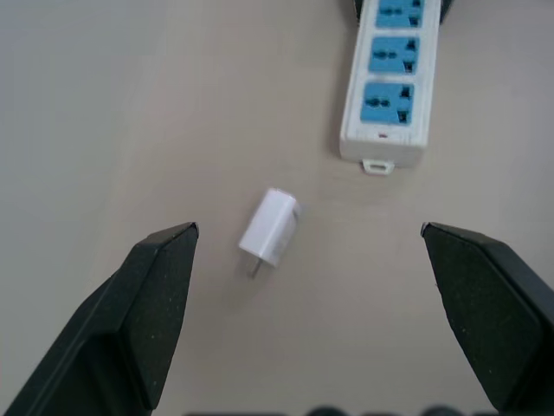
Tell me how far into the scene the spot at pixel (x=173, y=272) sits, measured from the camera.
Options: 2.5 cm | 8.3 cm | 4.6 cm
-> 8.3 cm
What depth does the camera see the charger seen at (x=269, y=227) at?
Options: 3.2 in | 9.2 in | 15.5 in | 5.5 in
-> 9.2 in
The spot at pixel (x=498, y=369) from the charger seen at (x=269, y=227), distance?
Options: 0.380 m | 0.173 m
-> 0.173 m
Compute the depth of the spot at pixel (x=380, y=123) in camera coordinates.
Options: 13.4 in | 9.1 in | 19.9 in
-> 9.1 in
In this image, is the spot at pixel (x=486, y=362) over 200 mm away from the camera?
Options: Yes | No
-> No
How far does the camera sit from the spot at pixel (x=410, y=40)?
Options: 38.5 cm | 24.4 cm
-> 24.4 cm
